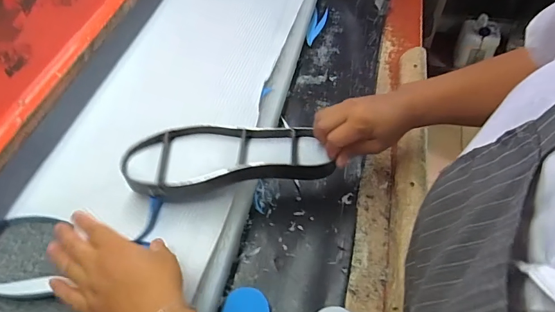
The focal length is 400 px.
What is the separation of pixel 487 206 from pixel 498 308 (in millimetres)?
84

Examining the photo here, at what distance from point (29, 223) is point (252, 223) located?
28.9 cm

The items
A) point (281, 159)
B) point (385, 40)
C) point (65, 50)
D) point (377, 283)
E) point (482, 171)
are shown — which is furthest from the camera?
point (385, 40)

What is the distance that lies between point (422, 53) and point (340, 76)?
140mm

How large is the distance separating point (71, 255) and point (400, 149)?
0.425m

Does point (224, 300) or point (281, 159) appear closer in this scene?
point (224, 300)

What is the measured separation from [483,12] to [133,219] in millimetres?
2053

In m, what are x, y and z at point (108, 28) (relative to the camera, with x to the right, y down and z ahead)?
(-0.279, -0.210, 0.655)

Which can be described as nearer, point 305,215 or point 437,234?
point 437,234

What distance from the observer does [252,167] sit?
490mm

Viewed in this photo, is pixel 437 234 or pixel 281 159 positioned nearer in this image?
pixel 437 234

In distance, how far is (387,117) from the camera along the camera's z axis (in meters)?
0.468

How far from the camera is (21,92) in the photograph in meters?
0.531

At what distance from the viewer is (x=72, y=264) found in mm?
385

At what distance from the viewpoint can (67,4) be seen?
579mm

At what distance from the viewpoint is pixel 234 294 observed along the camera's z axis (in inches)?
18.78

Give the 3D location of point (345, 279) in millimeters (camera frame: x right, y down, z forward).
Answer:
(81, 147, 472)

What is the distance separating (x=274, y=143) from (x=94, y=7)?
1.253 feet

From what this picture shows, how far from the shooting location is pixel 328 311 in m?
0.448

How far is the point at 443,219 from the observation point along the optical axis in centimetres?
30.3

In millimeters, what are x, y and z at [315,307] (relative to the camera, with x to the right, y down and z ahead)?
(44, 174, 459)

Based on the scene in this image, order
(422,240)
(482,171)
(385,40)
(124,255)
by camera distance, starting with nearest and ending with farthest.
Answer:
(482,171)
(422,240)
(124,255)
(385,40)

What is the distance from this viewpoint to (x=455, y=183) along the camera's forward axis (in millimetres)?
308
